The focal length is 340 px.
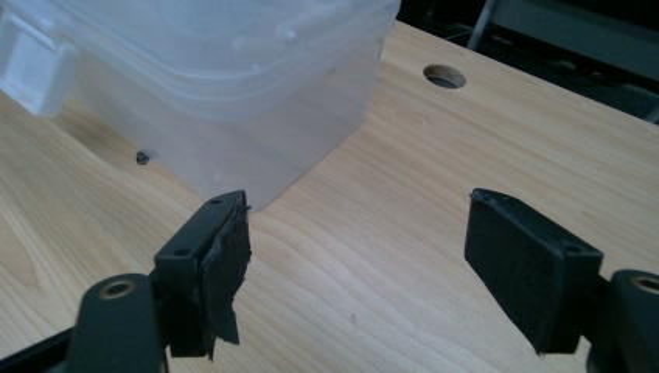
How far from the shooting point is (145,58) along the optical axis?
0.162m

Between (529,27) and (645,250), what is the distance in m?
1.483

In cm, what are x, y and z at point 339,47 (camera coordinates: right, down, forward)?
(0.7, -8.5, 20.5)

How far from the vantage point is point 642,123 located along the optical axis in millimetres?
363

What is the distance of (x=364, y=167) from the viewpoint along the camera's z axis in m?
0.279

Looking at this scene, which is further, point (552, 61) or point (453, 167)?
point (552, 61)

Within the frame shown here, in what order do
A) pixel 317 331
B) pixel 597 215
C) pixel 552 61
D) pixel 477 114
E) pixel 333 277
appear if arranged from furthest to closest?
1. pixel 552 61
2. pixel 477 114
3. pixel 597 215
4. pixel 333 277
5. pixel 317 331

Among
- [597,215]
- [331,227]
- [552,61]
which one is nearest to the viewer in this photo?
[331,227]

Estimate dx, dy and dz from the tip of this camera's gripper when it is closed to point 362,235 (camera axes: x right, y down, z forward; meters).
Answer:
(0.015, 0.028, 0.124)

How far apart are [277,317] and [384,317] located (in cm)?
6.3

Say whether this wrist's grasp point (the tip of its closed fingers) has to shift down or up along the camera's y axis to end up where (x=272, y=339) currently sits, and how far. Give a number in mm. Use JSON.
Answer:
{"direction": "down", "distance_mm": 79}

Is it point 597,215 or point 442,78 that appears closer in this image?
point 597,215

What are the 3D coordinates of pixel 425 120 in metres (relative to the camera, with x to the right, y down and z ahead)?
(0.094, -0.064, 0.328)

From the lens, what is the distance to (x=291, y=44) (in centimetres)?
17.3

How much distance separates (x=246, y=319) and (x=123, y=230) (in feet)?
0.340

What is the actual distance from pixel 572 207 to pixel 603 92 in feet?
5.938

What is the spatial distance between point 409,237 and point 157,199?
0.593ft

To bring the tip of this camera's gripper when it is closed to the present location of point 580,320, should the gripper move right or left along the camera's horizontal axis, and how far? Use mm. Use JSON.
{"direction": "right", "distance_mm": 42}

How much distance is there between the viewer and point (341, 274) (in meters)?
0.216

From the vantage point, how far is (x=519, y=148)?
1.037 ft

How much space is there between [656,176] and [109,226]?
1.497 ft

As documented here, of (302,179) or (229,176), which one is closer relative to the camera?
(229,176)

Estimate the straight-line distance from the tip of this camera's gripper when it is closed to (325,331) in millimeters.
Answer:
111

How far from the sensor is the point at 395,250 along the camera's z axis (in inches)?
9.08

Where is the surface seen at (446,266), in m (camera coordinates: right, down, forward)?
(0.079, 0.054, 0.226)

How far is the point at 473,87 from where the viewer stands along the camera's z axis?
0.375 metres

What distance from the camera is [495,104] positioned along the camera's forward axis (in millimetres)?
359
